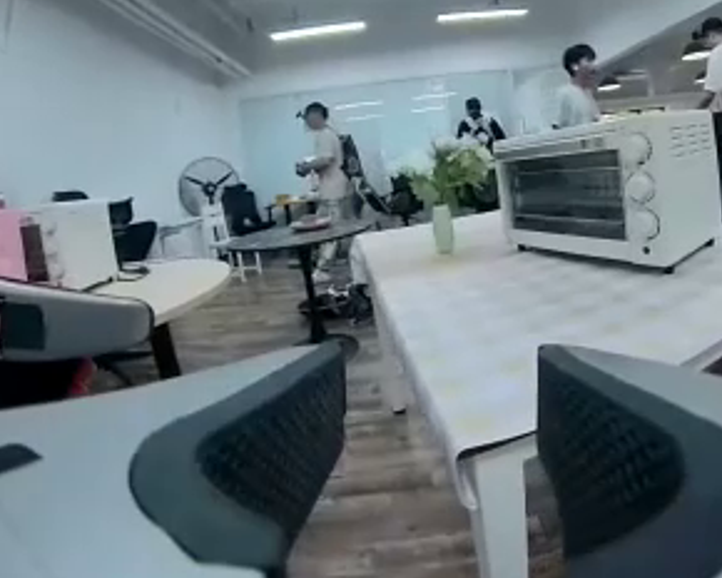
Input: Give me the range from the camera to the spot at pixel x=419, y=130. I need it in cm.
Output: 604.6cm
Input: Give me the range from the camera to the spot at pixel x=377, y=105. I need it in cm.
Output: 603.5cm
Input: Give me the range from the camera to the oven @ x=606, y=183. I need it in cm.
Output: 64.5cm
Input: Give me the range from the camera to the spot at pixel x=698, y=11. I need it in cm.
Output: 253.2cm
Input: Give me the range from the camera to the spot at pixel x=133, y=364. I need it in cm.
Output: 283.5cm
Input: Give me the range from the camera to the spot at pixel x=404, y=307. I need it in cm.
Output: 79.5cm
